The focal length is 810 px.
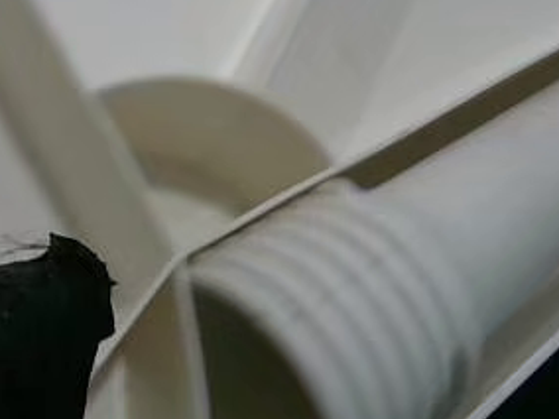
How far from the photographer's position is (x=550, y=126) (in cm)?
16.0

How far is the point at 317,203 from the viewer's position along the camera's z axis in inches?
5.03

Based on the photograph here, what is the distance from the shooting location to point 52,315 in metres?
0.09

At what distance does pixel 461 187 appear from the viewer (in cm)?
14.1

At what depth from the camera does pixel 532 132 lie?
158 millimetres

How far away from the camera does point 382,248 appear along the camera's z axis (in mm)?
120

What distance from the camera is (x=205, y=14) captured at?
17.4 centimetres

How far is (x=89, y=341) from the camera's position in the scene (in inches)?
3.84

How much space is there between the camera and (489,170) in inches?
5.77
